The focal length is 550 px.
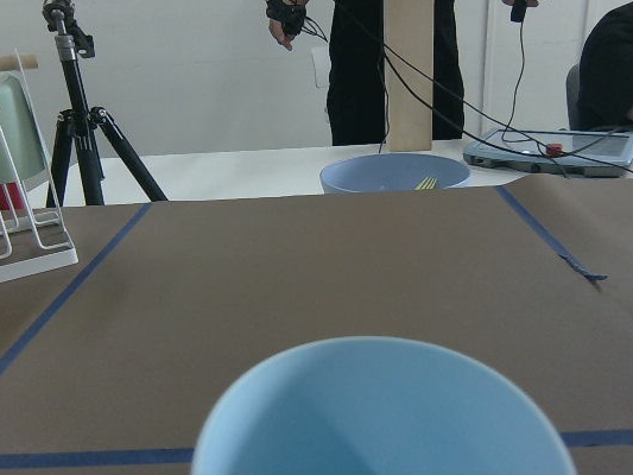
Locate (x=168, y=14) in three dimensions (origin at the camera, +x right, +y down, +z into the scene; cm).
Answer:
(-60.8, -91.3, 229.3)

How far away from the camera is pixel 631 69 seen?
1.222m

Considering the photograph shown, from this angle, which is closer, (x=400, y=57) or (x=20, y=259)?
(x=20, y=259)

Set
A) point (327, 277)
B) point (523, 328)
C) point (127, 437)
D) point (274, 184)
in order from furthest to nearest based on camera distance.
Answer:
point (274, 184), point (327, 277), point (523, 328), point (127, 437)

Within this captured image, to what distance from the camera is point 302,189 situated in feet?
3.276

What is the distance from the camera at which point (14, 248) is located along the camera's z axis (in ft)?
1.661

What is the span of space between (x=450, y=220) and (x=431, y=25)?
724 millimetres

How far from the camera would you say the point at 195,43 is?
2342mm

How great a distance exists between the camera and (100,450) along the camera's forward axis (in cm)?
27.6

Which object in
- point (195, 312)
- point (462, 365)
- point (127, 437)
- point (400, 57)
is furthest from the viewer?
point (400, 57)

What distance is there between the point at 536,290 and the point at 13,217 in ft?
1.588

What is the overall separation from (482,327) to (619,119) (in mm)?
1131

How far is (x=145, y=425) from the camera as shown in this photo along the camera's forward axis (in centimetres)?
29.2

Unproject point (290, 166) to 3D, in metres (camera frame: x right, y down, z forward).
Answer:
(-0.054, -0.147, 1.150)

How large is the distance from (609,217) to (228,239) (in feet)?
1.189

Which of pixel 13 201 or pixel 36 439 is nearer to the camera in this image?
pixel 36 439

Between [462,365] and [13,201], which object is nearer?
[462,365]

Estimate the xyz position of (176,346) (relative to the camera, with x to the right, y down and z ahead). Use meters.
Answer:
(-0.091, 0.071, 0.360)

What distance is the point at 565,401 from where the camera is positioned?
0.942 ft

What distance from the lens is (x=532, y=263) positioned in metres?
0.440

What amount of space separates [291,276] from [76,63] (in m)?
0.508

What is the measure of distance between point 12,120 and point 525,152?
2.757 feet

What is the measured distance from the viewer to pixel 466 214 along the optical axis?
0.549 m
